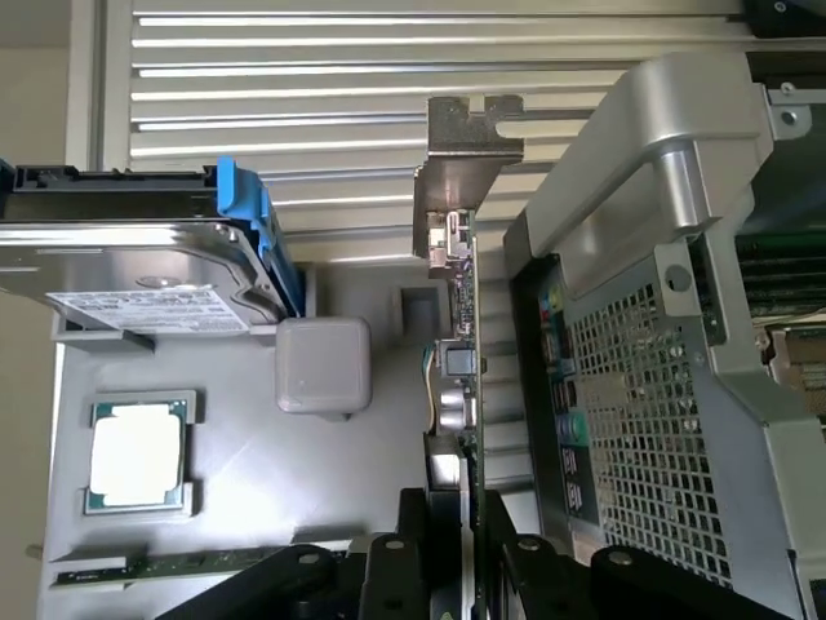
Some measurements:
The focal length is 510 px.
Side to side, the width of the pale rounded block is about 1.1 inches.
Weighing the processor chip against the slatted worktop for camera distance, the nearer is the processor chip.
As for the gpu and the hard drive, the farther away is the hard drive.
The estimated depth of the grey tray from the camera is 10.4 inches.
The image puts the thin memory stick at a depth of 9.6 inches.
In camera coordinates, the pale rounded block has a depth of 5.9 inches.
